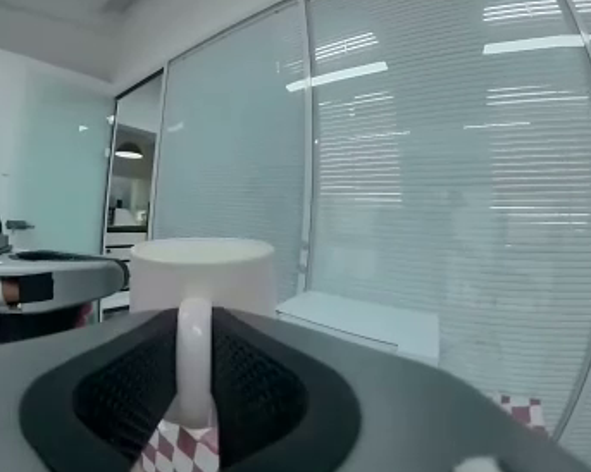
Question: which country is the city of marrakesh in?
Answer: marrakesh is in morocco.

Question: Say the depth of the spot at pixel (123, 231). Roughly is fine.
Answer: Around 251 cm.

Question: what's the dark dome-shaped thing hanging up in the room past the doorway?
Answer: it's a hanging lamp.

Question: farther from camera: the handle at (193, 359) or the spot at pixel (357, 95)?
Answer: I'd go with the spot at pixel (357, 95).

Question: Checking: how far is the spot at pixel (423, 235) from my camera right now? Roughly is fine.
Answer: Roughly 101 cm from the viewpoint.

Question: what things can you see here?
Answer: there's a white mug, gripper fingers with black pads, a second gripper-like device, glass panels with blinds, a white box-like thing, a checkered cloth and a hanging lamp.

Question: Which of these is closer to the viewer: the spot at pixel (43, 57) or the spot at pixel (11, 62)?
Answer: The spot at pixel (11, 62), it seems.

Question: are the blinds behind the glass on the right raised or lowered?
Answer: they're lowered.

